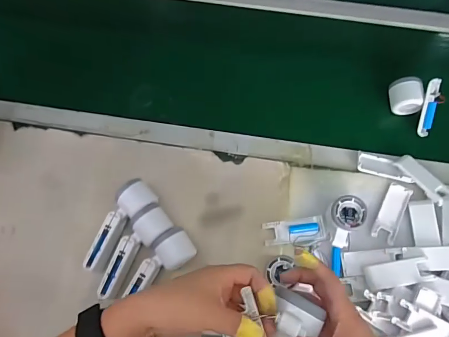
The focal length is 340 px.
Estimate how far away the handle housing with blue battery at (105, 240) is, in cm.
59.2
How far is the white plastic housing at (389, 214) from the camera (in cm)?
61.2
